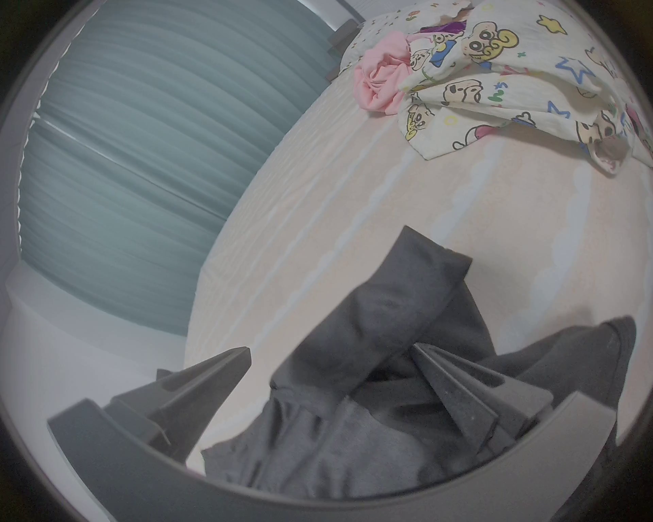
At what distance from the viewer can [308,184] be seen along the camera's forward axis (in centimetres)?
29.3

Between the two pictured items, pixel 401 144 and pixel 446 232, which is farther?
pixel 401 144

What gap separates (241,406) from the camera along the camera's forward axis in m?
0.19

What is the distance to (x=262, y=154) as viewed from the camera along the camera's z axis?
1.11 meters

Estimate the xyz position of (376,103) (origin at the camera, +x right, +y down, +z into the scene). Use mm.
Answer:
(74, -231, 198)

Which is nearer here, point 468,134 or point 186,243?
point 468,134

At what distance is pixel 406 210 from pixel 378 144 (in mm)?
127

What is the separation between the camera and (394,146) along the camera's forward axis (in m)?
0.17

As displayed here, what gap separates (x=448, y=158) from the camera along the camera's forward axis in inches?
4.81

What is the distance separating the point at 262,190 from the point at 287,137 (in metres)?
0.39

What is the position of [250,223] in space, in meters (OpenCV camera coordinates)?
(-0.216, -0.108, 0.474)

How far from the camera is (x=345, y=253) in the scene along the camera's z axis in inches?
6.57

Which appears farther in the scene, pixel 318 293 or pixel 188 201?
pixel 188 201

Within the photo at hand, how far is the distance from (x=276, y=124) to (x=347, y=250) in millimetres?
1335

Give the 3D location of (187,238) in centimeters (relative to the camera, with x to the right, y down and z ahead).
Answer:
(-112.9, -19.0, 120.1)

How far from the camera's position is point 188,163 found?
0.92 meters

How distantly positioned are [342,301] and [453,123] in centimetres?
18.7

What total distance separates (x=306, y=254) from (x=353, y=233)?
0.226 ft

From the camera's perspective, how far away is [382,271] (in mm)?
127

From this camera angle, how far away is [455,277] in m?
0.09

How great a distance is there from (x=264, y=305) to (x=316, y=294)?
104mm

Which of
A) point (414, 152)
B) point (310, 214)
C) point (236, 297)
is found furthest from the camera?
point (236, 297)

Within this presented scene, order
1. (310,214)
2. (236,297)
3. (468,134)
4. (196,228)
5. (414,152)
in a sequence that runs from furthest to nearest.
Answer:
1. (196,228)
2. (236,297)
3. (310,214)
4. (414,152)
5. (468,134)
